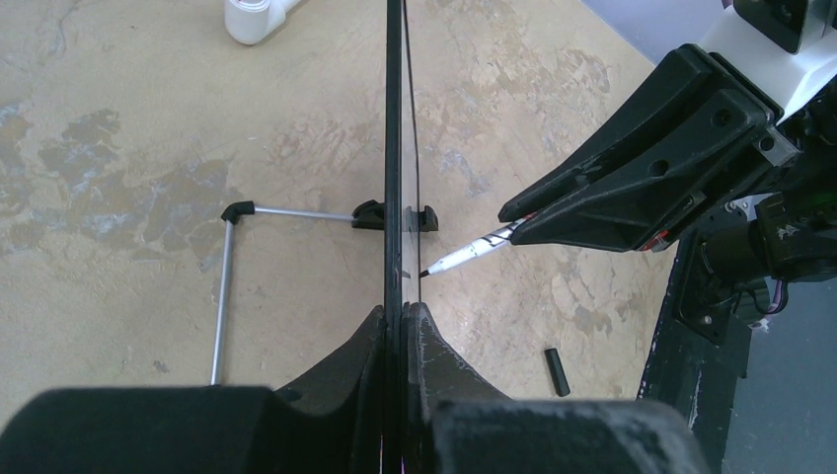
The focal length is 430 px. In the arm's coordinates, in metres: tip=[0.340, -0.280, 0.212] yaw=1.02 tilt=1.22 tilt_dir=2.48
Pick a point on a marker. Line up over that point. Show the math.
Marker: at (493, 241)
Going straight down, the gripper lands at: (329, 359)
Offset right in the picture: about 0.067 m
Offset up in the picture: about 0.054 m
Picture right, in the arm's axes = (cos(yaw), sin(yaw)) = (cos(1.02), sin(1.02)) = (0.523, 0.852)
Picture up, in the arm's axes = (-sin(yaw), cos(yaw)) = (-0.852, 0.523)
Move = offset right * picture right + offset up * picture up = 0.067 * (0.523, 0.852) + 0.054 * (-0.852, 0.523) = (-0.011, 0.085) m
New position = tip + move = (0.340, -0.280) + (-0.011, 0.085) = (0.329, -0.195) m
Distance to move = sqrt((-0.011)^2 + 0.085^2) = 0.086 m
Already lined up (within 0.02 m)? 0.086 >= 0.02, so no
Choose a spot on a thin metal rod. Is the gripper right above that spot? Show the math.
Thin metal rod: at (231, 227)
Going straight down, the gripper lands at: (329, 359)
Offset right in the picture: about -0.083 m
Offset up in the picture: about 0.092 m
Picture right, in the arm's axes = (cos(yaw), sin(yaw)) = (cos(1.02), sin(1.02)) = (0.523, 0.852)
Picture up, in the arm's axes = (-sin(yaw), cos(yaw)) = (-0.852, 0.523)
Move = offset right * picture right + offset up * picture up = -0.083 * (0.523, 0.852) + 0.092 * (-0.852, 0.523) = (-0.122, -0.023) m
New position = tip + move = (0.340, -0.280) + (-0.122, -0.023) = (0.218, -0.303) m
Distance to move = sqrt((-0.122)^2 + (-0.023)^2) = 0.124 m
Lined up (within 0.02 m)? 0.124 >= 0.02, so no
